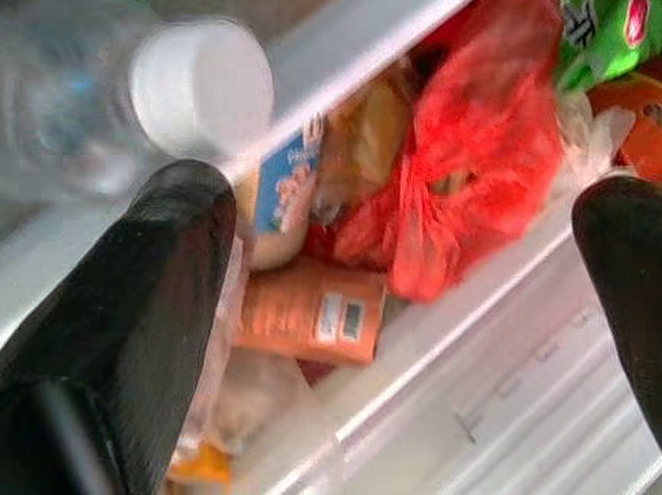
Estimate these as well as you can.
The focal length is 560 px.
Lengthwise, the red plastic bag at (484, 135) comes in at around 17.0cm.
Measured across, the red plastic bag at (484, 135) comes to 8.2cm.
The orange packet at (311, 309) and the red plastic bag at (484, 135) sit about 13.0cm from each other.
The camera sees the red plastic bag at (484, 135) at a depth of 27.7cm.
